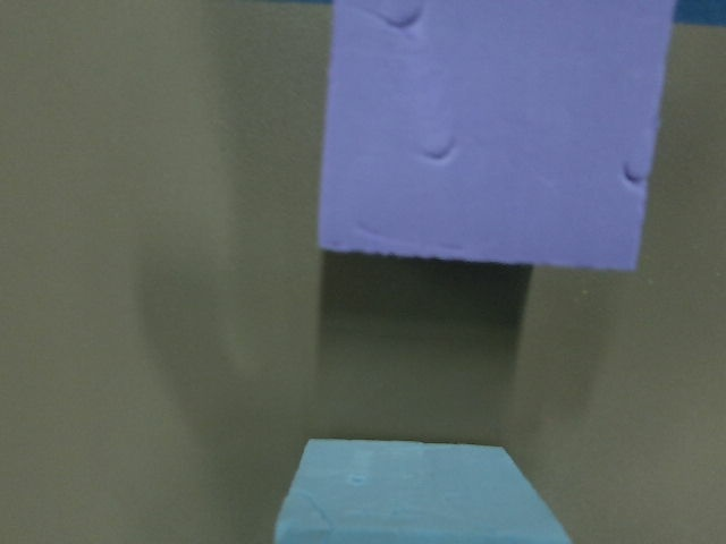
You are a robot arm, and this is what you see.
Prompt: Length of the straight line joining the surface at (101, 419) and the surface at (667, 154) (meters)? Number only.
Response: 0.195

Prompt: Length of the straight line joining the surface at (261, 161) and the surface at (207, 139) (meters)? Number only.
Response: 0.017

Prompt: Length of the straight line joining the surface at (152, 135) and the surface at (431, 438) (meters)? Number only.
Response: 0.128

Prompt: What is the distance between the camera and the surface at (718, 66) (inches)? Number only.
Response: 5.9

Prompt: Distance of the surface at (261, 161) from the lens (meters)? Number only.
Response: 0.157

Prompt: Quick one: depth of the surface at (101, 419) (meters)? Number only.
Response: 0.172

